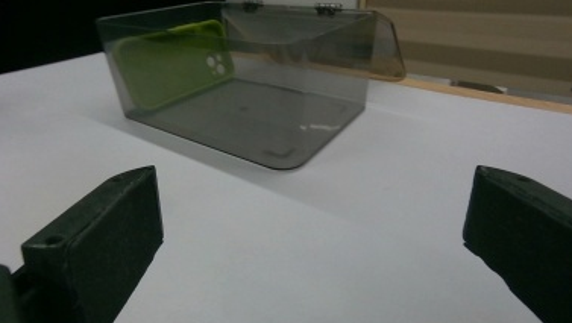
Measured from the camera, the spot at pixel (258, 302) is 0.16 m away.
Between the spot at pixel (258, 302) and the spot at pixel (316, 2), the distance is 1.55 m.
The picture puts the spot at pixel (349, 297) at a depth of 0.16 m.
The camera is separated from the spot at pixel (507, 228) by 0.08 m.
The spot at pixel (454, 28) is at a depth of 1.25 m.
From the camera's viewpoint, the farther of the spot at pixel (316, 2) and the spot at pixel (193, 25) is the spot at pixel (316, 2).
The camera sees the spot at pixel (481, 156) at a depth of 0.27 m.
